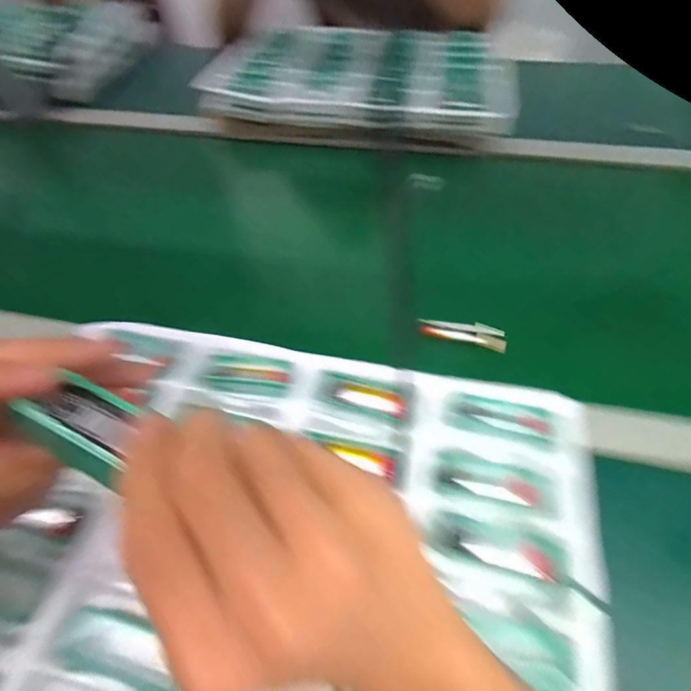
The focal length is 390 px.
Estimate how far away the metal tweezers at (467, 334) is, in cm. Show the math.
Edge pixels: (417, 322), (507, 342)
Physical size across the view: about 9.4 cm
Apparent size = sqrt((507 - 417)^2 + (342 - 322)^2) = 92 px
Distance from the camera = focal length * physical size / apparent size = 390 * 9.4 / 92 = 39.8 cm
